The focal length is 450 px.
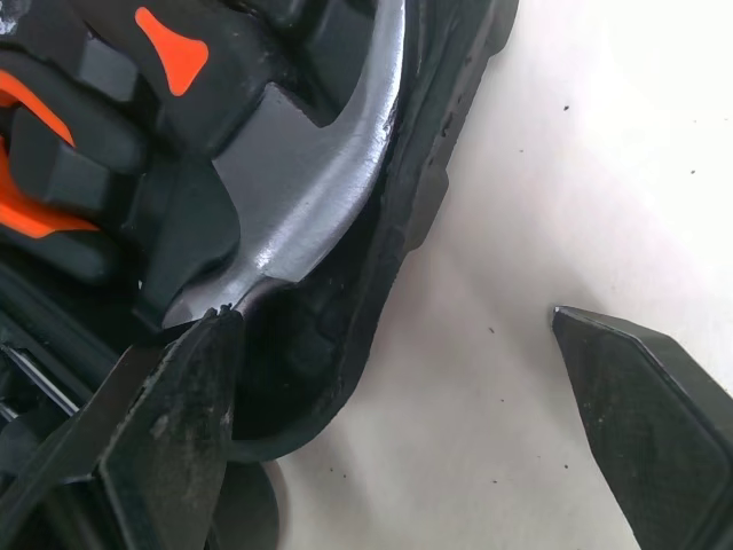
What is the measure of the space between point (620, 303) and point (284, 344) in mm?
78

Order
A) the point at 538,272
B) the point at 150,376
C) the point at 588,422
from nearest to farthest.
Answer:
the point at 150,376
the point at 588,422
the point at 538,272

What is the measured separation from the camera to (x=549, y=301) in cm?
10.6

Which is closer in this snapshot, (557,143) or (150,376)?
(150,376)

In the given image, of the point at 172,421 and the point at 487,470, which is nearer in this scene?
the point at 172,421

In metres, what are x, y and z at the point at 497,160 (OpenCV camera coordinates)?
(0.032, -0.027, 0.109)

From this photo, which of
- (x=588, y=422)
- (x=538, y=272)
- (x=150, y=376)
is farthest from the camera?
(x=538, y=272)

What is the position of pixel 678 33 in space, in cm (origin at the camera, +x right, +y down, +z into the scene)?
(6.6, -5.0, 9.4)

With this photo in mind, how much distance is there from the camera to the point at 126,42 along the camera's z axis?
0.106 meters

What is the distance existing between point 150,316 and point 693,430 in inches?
4.86

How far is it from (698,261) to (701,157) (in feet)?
0.073

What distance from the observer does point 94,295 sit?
0.412 feet

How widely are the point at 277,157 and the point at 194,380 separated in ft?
0.161

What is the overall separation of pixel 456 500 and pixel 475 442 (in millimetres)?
18

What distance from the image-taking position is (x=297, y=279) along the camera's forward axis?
0.097 meters

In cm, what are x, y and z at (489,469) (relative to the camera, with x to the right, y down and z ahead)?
(3.2, 5.1, 11.6)

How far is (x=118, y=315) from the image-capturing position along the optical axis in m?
0.124

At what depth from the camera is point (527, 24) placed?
0.103 m

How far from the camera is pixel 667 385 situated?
0.064 m

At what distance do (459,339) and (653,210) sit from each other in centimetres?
5.3

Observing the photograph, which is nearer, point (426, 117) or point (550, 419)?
point (426, 117)

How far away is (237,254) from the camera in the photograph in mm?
105

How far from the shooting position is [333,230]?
0.090 m
